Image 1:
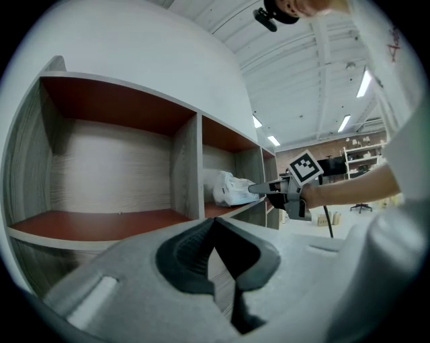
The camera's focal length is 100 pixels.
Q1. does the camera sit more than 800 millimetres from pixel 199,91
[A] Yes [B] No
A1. [B] No

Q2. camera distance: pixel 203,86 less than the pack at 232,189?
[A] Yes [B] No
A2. [B] No

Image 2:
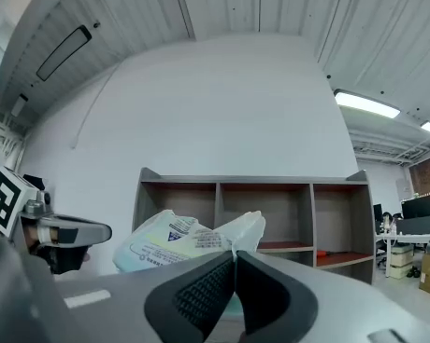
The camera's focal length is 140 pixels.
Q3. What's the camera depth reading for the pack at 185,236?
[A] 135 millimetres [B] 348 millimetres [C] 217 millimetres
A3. [A] 135 millimetres

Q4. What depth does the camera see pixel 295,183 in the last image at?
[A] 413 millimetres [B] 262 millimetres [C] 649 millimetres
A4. [A] 413 millimetres

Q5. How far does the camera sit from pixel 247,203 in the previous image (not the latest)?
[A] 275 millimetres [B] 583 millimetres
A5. [A] 275 millimetres

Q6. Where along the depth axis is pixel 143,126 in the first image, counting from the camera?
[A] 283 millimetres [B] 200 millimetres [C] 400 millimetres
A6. [B] 200 millimetres

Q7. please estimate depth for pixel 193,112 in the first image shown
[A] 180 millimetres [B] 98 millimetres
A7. [A] 180 millimetres

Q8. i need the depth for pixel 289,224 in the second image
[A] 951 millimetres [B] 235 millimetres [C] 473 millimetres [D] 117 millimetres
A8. [C] 473 millimetres

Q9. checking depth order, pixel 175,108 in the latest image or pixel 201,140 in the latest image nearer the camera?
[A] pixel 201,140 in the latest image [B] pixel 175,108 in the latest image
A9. [A] pixel 201,140 in the latest image

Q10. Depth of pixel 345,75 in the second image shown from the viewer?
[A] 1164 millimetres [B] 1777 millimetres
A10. [A] 1164 millimetres

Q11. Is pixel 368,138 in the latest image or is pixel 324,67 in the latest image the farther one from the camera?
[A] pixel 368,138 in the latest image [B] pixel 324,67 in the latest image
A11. [A] pixel 368,138 in the latest image

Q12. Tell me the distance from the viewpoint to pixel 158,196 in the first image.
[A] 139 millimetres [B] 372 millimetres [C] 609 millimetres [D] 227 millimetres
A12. [D] 227 millimetres

